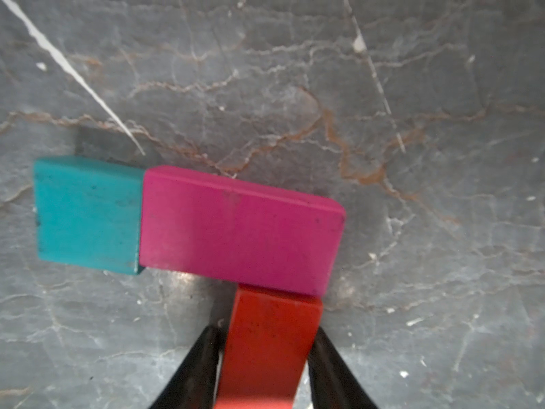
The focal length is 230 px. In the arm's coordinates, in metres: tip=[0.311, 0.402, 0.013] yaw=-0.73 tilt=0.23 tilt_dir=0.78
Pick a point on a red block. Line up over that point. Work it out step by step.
Red block: at (270, 340)
Where the gripper would land: (270, 335)
Gap right in the picture ≈ -0.001 m
Gap up in the picture ≈ 0.011 m, after correcting for the viewing angle (in raw pixels, the point is below the landing spot)
Picture right, in the arm's axes = (cos(yaw), sin(yaw)) = (cos(-0.73), sin(-0.73)) = (0.745, -0.667)
Picture up, in the arm's axes = (-sin(yaw), cos(yaw)) = (0.667, 0.745)
Move = gap right · picture right + gap up · picture up = -0.001 · (0.745, -0.667) + 0.011 · (0.667, 0.745) = (0.007, 0.009) m
Target = tip + move = (0.311, 0.402) + (0.007, 0.009) = (0.318, 0.411) m
Length of the move = √(0.007² + 0.009²) = 0.011 m
Lined up before the move (within 0.02 m)? 0.011 < 0.02, so yes
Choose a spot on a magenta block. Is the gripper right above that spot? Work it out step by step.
Magenta block: at (238, 229)
Where the gripper would land: (270, 335)
Gap right in the picture ≈ -0.011 m
Gap up in the picture ≈ 0.048 m
Picture right, in the arm's axes = (cos(yaw), sin(yaw)) = (cos(-0.73), sin(-0.73)) = (0.745, -0.667)
Picture up, in the arm's axes = (-sin(yaw), cos(yaw)) = (0.667, 0.745)
Move = gap right · picture right + gap up · picture up = -0.011 · (0.745, -0.667) + 0.048 · (0.667, 0.745) = (0.024, 0.043) m
Target = tip + move = (0.311, 0.402) + (0.024, 0.043) = (0.335, 0.445) m
Length of the move = √(0.024² + 0.043²) = 0.049 m
Lined up (within 0.02 m)? 0.049 ≥ 0.02, so no
